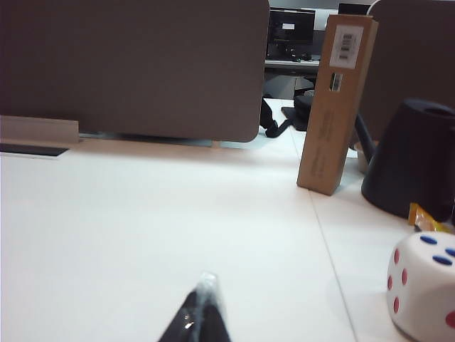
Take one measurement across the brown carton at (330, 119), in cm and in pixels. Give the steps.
True size ≈ 28.8 cm
Edges: (314, 191), (354, 16)
Apparent size = √((354 - 314)² + (191 - 16)²) = 180 px
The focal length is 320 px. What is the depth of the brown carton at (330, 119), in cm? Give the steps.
Distance = focal length · true size / apparent size = 320 · 28.8 / 180 = 51.2 cm
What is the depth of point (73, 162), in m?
0.649
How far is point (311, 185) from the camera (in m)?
0.590
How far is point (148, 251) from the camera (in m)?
0.402
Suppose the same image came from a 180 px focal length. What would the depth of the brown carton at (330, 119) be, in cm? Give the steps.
Distance = focal length · true size / apparent size = 180 · 28.8 / 180 = 28.8 cm
